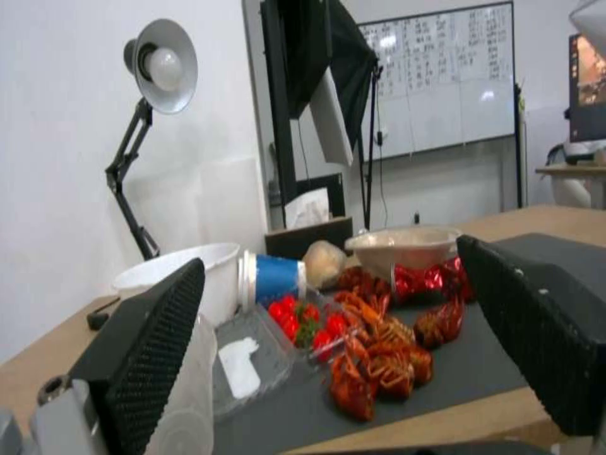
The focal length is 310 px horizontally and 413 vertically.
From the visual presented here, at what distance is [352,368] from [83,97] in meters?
0.873

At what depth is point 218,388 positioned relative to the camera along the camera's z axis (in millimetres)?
383

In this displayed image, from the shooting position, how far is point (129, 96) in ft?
2.689

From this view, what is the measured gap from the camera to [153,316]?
85 mm

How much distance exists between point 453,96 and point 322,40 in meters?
2.252

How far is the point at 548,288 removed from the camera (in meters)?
0.086

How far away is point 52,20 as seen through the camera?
0.768 meters

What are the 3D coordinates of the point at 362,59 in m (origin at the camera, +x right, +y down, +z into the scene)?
(0.292, -0.635, 1.505)

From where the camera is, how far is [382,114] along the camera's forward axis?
2.684 metres

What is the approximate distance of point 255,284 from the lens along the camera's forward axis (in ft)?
1.802

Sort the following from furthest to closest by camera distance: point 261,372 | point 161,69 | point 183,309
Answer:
1. point 161,69
2. point 261,372
3. point 183,309

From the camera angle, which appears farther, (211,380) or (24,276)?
(24,276)

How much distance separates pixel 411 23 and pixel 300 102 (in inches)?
74.47

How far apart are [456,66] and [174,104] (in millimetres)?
2814

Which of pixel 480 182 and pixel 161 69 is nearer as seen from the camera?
pixel 161 69

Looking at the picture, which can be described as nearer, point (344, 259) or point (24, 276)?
point (344, 259)

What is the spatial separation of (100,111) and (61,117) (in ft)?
0.314

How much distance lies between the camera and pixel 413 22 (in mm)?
2620

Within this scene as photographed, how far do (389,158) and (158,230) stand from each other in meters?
2.278

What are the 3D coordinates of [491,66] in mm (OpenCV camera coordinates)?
(1689, -1116, 2723)

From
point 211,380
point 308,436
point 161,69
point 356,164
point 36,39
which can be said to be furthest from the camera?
point 356,164

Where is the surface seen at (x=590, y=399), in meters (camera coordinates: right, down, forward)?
(0.069, 0.030, 0.074)

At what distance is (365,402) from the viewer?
296mm
